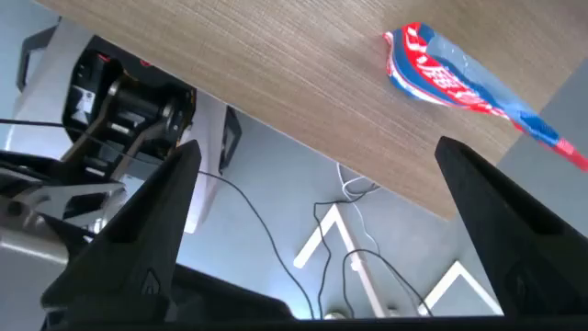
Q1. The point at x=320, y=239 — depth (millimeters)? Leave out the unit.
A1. 1370

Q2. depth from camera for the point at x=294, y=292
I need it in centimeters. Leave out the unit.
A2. 147.0

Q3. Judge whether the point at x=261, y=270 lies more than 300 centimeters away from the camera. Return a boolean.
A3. false

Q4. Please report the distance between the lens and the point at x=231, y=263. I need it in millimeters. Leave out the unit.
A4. 1373

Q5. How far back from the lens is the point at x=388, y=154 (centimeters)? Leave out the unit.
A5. 39.4

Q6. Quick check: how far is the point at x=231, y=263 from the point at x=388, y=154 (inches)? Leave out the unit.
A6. 45.7

